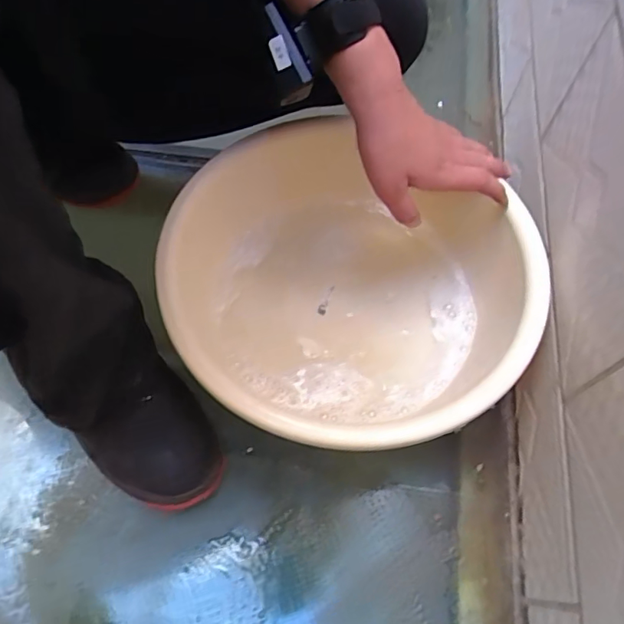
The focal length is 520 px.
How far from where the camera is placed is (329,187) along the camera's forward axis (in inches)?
22.78

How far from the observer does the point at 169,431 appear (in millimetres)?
442

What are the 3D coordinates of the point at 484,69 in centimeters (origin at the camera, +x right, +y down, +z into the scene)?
(25.6, -36.1, 76.9)

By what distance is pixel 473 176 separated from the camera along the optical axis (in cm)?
45.2

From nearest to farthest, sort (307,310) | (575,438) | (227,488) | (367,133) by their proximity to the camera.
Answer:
(575,438), (367,133), (227,488), (307,310)

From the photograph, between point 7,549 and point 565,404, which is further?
point 7,549

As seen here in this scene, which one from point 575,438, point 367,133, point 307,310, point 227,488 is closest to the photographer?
point 575,438

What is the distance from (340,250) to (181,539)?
33.4 centimetres

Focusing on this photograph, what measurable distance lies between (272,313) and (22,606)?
33.3 cm

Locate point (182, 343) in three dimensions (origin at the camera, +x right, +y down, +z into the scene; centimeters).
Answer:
(-10.3, 2.5, 41.2)

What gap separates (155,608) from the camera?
1.400ft

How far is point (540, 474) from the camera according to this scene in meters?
0.43

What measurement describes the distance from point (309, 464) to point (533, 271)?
0.27 meters

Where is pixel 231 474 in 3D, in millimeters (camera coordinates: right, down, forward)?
(-75, 151, 482)

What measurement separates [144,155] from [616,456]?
1.987 ft

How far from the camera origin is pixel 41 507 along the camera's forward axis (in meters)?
0.46

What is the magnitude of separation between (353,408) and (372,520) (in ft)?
0.33

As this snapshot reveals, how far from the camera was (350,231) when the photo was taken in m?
0.60

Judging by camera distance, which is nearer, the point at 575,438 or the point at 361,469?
the point at 575,438

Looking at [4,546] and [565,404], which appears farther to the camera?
[4,546]

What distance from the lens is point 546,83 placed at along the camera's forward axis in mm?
550

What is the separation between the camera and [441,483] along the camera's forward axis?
48.1 cm

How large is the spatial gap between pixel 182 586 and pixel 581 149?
49.9cm
